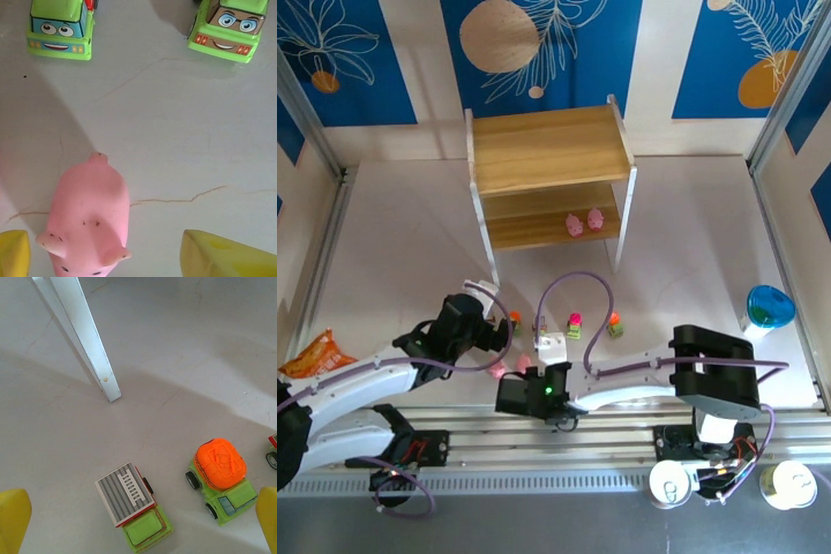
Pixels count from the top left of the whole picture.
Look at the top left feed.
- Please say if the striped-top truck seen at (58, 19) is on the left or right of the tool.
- left
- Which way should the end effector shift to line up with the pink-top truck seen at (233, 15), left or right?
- right
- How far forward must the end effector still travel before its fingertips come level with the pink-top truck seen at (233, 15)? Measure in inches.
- 2 inches
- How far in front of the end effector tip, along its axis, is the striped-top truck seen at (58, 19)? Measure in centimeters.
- 6 centimeters
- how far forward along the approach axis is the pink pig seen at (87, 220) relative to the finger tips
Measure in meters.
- 0.01 meters
